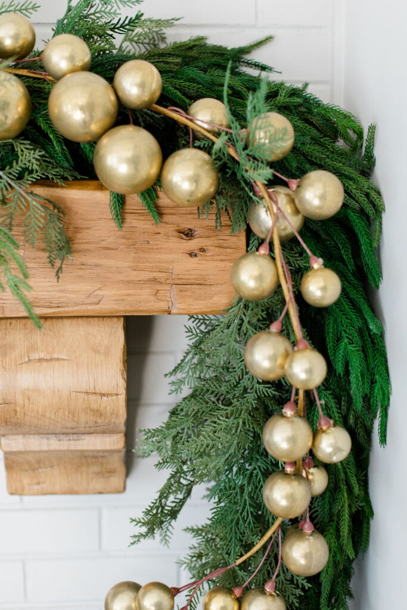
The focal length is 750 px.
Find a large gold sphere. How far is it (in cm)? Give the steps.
Position in the image: (82, 106)
Opposite edges: (80, 72), (84, 142)
Apparent size = √((84 - 80)² + (142 - 72)²) = 70 px
Physical size ≈ 6.0 cm
Depth = focal length × physical size / apparent size = 750 × 6.0 / 70 = 64.3 cm
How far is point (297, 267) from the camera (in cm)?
78.3
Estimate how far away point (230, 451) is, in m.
0.79
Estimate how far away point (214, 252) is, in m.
0.78
